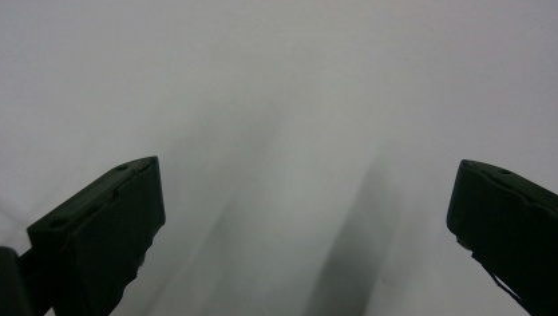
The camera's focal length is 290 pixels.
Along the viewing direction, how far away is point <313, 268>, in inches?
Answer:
5in
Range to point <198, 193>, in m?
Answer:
0.13m
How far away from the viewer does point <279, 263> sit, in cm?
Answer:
12cm
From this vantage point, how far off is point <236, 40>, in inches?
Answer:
7in
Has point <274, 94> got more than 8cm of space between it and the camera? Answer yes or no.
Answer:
yes
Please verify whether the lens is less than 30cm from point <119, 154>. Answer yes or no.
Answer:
yes
